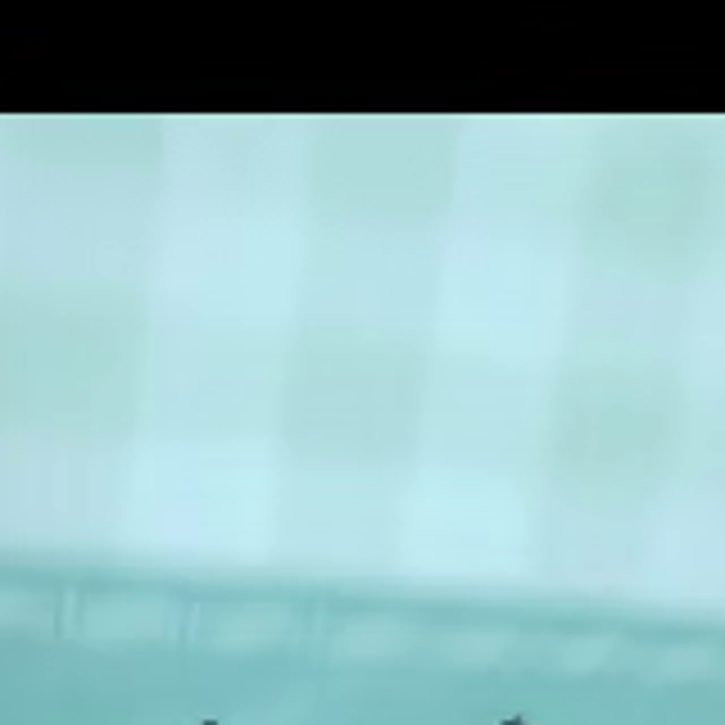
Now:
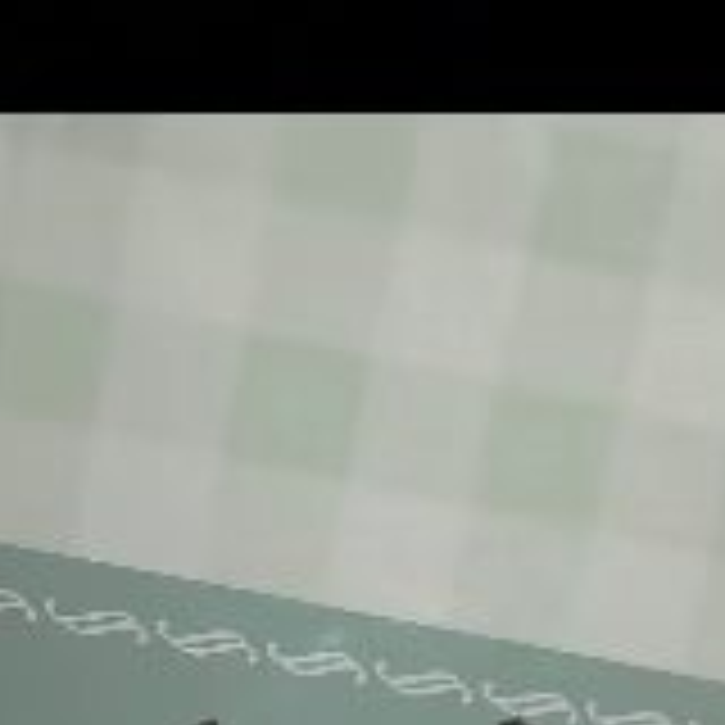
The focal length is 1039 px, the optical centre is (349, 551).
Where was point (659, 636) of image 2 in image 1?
[501, 566]
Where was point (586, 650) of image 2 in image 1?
[427, 587]
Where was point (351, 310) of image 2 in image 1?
[138, 229]
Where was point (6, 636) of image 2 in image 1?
out of view
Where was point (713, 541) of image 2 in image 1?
[552, 462]
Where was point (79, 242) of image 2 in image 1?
out of view
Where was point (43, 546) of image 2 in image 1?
out of view
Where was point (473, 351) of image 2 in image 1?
[284, 271]
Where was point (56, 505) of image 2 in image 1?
out of view
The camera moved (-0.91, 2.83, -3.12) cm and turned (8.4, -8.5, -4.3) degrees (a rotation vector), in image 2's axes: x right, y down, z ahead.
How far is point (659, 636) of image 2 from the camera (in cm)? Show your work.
Match in image 1: (501, 566)
Lens distortion: small
With the camera's turn undone = (501, 566) rotated by (-8.4, 8.5, 4.3) degrees = (659, 741)
Shift in y = 741 − 636 = 105 px
Pixels from centre = 741 − 551 = 190 px
Depth = (focal length × move down − pixels from centre × move ahead) / shift = (1039 × 2.83 − 190 × (-3.12)) / 105 = (2940.37 − (-592.8)) / 105 = 3533.17 / 105 = 33.6 cm
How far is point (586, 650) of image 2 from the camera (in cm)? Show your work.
Match in image 1: (427, 587)
Lens distortion: small
With the camera's turn undone = (427, 587) rotated by (-8.4, 8.5, 4.3) degrees = (579, 756)
Shift in y = 756 − 650 = 106 px
Pixels from centre = 756 − 551 = 205 px
Depth = (focal length × move down − pixels from centre × move ahead) / shift = (1039 × 2.83 − 205 × (-3.12)) / 106 = (2940.37 − (-639.6)) / 106 = 3579.97 / 106 = 33.8 cm
